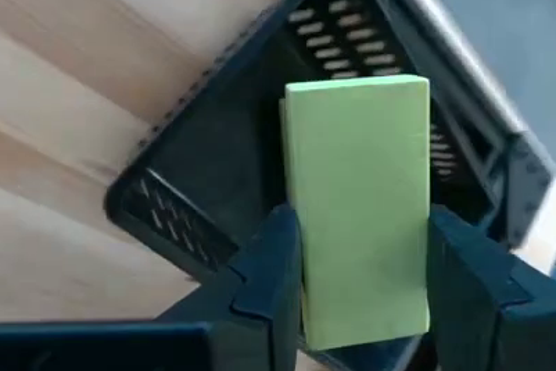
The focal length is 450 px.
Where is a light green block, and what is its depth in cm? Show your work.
Location: (357, 120)
Edges: (353, 80), (375, 340)
Size in pixels = √((375 - 353)² + (340 - 80)²) = 261 px
Actual size ≈ 5.9 cm
Depth = focal length · actual size / size in pixels = 450 · 5.9 / 261 = 10.2 cm
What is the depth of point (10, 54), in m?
0.14
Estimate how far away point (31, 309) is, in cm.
16.3
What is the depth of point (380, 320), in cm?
10.3
